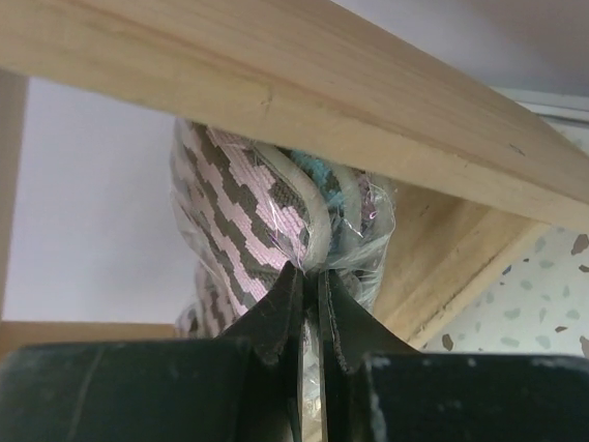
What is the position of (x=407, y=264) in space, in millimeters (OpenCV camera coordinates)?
(65, 25, 232)

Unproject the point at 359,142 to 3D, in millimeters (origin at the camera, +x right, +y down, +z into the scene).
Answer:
(17, -21, 108)

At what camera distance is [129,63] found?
79 mm

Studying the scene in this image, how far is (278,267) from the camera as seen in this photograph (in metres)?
0.146

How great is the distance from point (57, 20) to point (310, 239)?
87 mm

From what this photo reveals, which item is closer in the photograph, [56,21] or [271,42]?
[56,21]

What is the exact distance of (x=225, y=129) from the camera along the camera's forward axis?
0.095 meters

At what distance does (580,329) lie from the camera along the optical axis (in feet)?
1.089

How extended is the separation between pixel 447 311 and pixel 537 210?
7.3 cm

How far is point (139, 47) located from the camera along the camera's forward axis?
78 mm

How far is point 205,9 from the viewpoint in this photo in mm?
101

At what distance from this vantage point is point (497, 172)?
136 mm

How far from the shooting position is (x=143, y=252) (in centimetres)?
54.2

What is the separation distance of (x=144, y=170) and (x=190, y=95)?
429 millimetres

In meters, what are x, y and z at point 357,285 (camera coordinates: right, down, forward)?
(0.024, 0.024, 0.154)

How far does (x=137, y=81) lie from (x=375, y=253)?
10.1cm

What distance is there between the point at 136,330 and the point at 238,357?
0.467m

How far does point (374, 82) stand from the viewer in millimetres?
133

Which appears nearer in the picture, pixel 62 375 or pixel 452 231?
pixel 62 375

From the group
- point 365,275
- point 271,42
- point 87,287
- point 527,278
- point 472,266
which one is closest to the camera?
point 271,42

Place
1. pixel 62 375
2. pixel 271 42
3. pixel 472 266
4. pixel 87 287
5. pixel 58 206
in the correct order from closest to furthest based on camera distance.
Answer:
pixel 62 375 → pixel 271 42 → pixel 472 266 → pixel 58 206 → pixel 87 287

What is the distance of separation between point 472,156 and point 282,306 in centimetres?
8.1

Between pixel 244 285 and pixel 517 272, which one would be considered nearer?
pixel 244 285
